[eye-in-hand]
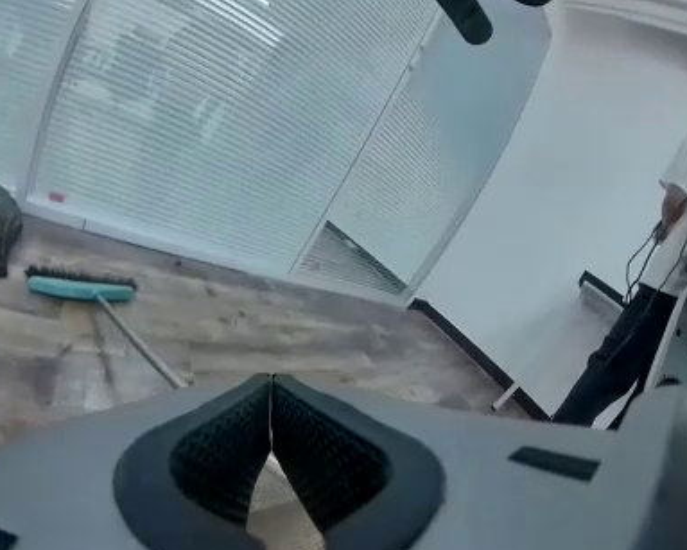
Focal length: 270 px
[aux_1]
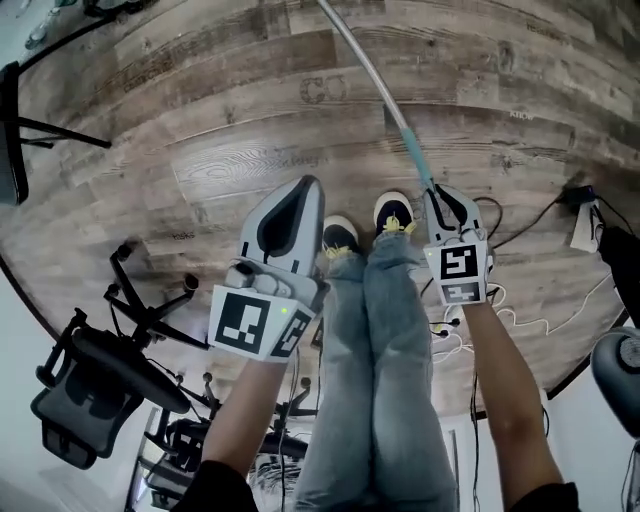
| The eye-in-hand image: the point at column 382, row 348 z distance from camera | 122.3 centimetres |
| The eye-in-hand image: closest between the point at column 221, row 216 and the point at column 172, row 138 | the point at column 172, row 138 |
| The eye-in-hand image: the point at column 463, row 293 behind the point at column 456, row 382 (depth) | 55.9 centimetres |
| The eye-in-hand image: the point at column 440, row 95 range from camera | 114.5 centimetres |
